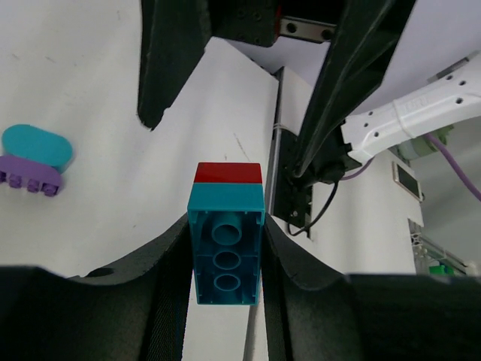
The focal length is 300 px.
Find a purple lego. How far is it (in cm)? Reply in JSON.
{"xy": [20, 172], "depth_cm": 28.8}
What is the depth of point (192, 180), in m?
0.443
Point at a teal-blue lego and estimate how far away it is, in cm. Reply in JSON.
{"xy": [226, 212], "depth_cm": 12.0}
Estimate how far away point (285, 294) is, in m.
0.063
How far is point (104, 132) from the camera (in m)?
0.386
